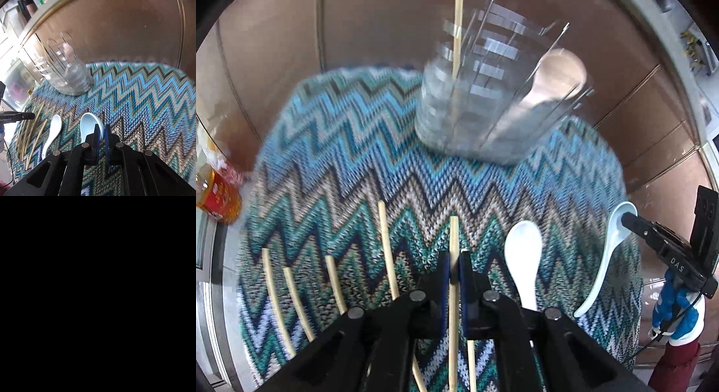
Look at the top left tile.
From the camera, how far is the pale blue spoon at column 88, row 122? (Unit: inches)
6.0 inches
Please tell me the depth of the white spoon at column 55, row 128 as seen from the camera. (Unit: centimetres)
21.0 centimetres
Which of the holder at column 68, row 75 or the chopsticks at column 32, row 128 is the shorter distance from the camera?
the holder
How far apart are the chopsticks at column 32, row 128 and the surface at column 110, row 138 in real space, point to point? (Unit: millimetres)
293 millimetres
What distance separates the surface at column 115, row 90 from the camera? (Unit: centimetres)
22.8 centimetres
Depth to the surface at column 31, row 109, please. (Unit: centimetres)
32.8 centimetres
